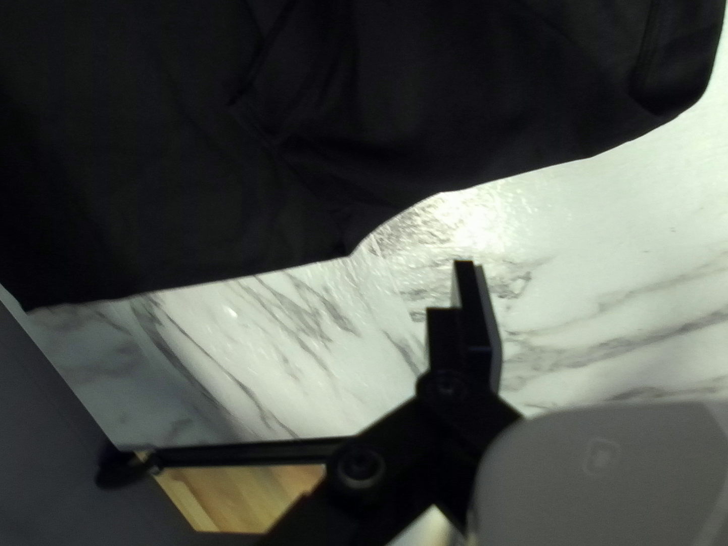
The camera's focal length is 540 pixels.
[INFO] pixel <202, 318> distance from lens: 51.9 centimeters
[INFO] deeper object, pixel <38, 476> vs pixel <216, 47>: pixel <38, 476>
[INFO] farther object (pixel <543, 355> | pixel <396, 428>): pixel <543, 355>
